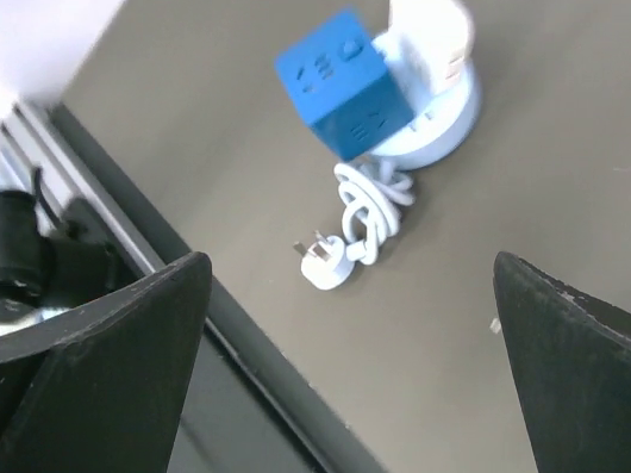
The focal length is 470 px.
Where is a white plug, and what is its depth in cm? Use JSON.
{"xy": [430, 16], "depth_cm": 27.6}
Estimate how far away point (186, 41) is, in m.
0.479
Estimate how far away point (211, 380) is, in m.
0.369
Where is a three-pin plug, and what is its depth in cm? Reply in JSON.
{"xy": [323, 261], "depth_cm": 32.5}
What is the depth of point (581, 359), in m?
0.092
